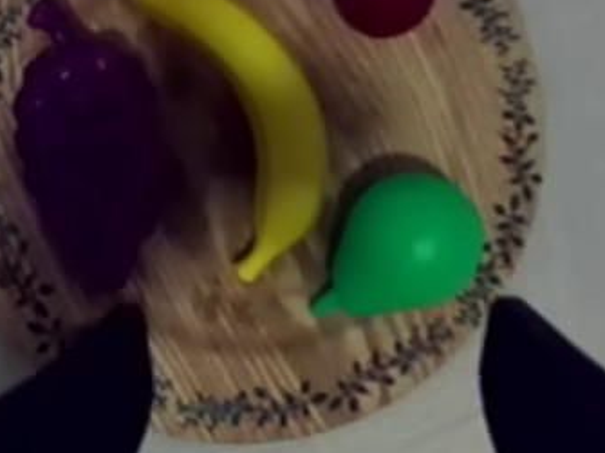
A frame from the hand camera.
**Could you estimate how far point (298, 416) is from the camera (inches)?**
Roughly 13.9in.

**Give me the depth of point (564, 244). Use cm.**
38.9cm, roughly.

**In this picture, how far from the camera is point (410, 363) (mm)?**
364mm from the camera.

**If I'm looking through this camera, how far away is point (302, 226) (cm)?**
The camera is 32.4cm from point (302, 226).

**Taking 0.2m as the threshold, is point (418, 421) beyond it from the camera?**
yes

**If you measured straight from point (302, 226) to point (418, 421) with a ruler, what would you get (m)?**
Roughly 0.141m.

